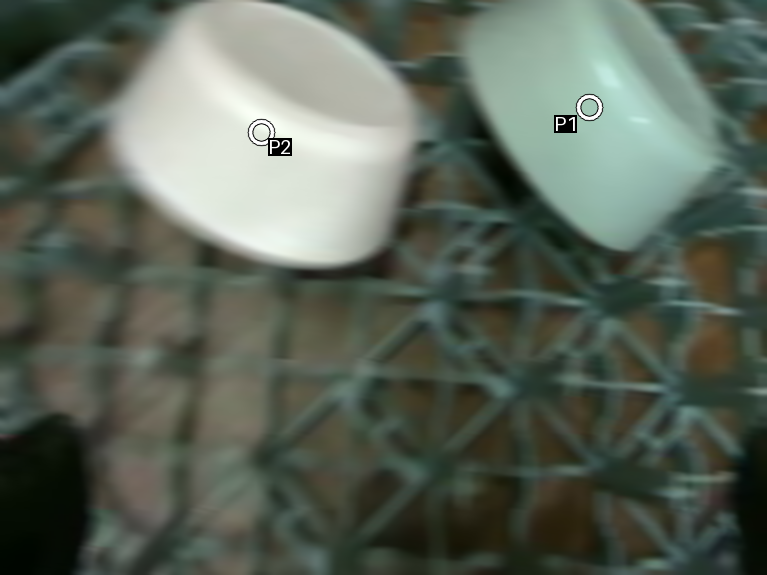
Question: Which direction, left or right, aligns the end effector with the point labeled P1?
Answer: right

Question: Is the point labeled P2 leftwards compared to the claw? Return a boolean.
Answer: True

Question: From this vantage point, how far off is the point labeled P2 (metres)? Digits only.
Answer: 0.249

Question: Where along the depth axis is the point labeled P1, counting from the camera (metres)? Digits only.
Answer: 0.261

